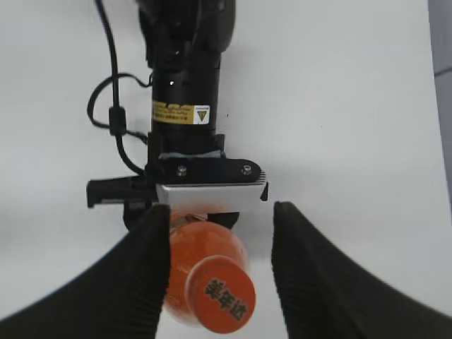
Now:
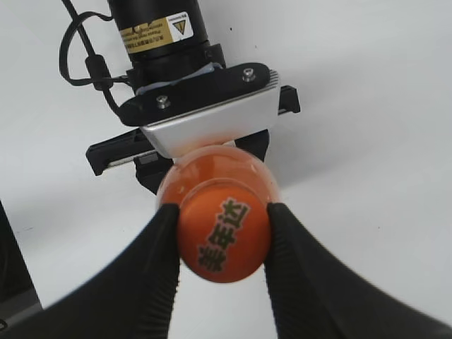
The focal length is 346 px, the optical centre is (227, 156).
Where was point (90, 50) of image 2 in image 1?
[116, 102]
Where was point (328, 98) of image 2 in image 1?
[289, 194]
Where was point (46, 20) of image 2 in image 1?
[79, 61]
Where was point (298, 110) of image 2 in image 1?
[266, 199]
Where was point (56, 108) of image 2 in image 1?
[59, 134]
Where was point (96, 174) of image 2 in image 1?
[88, 206]
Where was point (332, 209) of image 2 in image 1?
[270, 290]
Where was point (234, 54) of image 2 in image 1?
[225, 136]
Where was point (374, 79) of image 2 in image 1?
[328, 190]
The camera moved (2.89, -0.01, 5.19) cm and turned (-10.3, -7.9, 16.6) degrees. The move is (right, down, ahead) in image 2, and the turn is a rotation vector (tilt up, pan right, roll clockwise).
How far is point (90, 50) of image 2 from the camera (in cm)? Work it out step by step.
In image 1: (116, 102)
Lens distortion: small
Without the rotation = (116, 102) rotated by (10.3, 7.9, -16.6) degrees = (144, 68)
Parallax in x = 144 − 90 = 54 px
Pixels from centre = 144 − 227 = -83 px
Depth = (focal length × move right − pixels from centre × move ahead) / parallax = (346 × 2.89 − (-83) × 5.19) / 54 = (999.94 − (-430.77)) / 54 = 1430.71 / 54 = 26.5 cm
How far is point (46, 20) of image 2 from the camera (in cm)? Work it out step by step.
In image 1: (79, 61)
Lens distortion: small
Without the rotation = (79, 61) rotated by (10.3, 7.9, -16.6) degrees = (96, 39)
Parallax in x = 96 − 46 = 50 px
Pixels from centre = 96 − 227 = -131 px
Depth = (focal length × move right − pixels from centre × move ahead) / parallax = (346 × 2.89 − (-131) × 5.19) / 50 = (999.94 − (-679.89)) / 50 = 1679.83 / 50 = 33.6 cm
